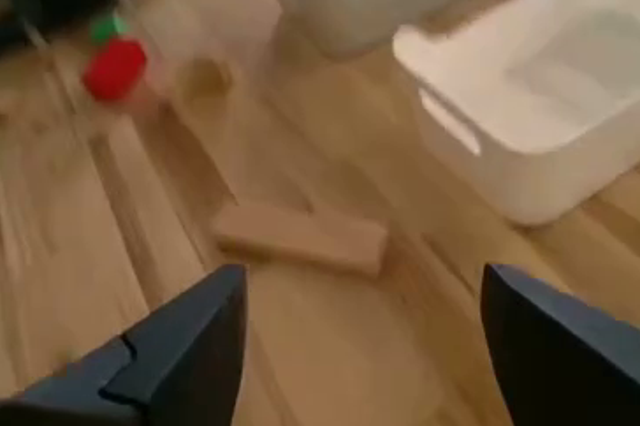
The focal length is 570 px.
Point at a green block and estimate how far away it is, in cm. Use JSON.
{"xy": [108, 29], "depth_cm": 59.1}
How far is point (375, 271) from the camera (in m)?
0.36
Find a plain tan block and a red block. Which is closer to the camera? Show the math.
Plain tan block: at (331, 240), depth: about 37.4 cm
Red block: at (116, 69), depth: about 53.2 cm
Depths: 37.4 < 53.2
Answer: plain tan block
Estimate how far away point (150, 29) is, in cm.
60.5
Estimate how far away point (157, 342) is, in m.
0.07
